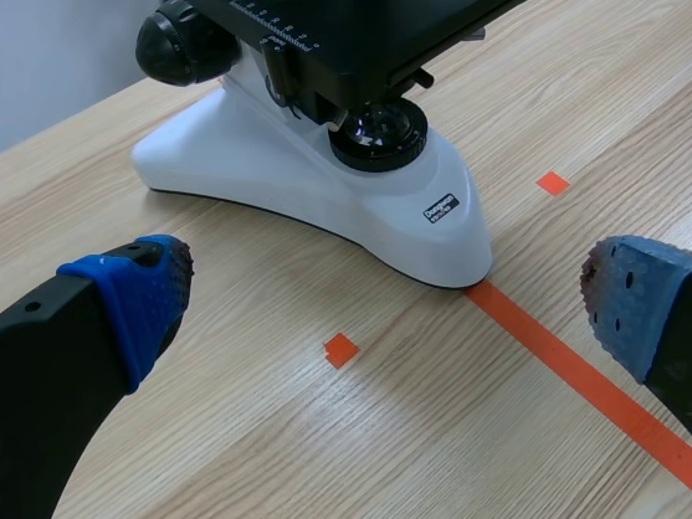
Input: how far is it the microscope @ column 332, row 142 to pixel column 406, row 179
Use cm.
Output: Roughly 5.3 centimeters in a straight line.
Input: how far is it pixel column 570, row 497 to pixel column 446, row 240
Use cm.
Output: Roughly 15.8 centimeters in a straight line.
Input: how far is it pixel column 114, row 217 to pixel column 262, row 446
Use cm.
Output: Roughly 24.0 centimeters in a straight line.
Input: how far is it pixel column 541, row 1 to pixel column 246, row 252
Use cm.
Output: Roughly 43.2 centimeters in a straight line.
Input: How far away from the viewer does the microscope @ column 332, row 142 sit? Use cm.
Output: Around 31.1 centimeters.
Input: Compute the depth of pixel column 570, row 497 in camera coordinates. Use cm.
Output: Maybe 25.8 centimeters.
